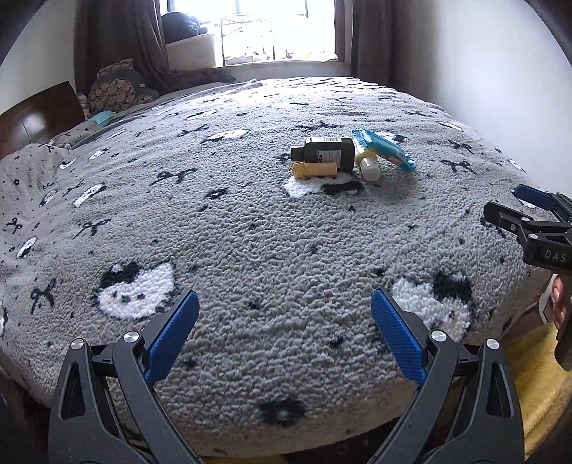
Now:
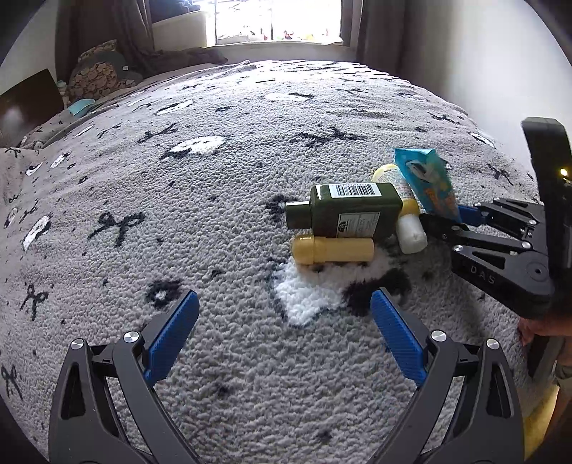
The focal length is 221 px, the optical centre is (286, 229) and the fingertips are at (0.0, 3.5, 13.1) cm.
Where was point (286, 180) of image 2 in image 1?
[288, 147]
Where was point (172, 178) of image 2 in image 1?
[213, 151]
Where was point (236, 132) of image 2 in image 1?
[254, 127]
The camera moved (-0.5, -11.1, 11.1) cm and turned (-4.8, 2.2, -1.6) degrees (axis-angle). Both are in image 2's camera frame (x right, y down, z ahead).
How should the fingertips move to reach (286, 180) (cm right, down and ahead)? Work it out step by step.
In image 1: (288, 147)
Lens distortion: too large to triangulate
Depth ≈ 21.1 cm
Right of the camera ≈ -0.1 cm
Down from the camera ≈ -4.8 cm
From the fingertips = (right, down, depth) - fingertips = (-0.1, -4.8, 21.1) - (0.0, 3.5, 13.1) = (-0.1, -8.3, 8.0) cm
Is that point where the fingertips would close? no
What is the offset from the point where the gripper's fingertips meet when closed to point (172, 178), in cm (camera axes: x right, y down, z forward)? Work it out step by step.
In image 1: (213, 151)
Lens distortion: too large to triangulate
Depth ≈ 22.3 cm
Right of the camera ≈ -13.1 cm
Down from the camera ≈ -5.8 cm
From the fingertips = (right, down, depth) - fingertips = (-13.1, -5.8, 22.3) - (0.0, 3.5, 13.1) = (-13.1, -9.3, 9.2) cm
Is that point where the fingertips would close? no
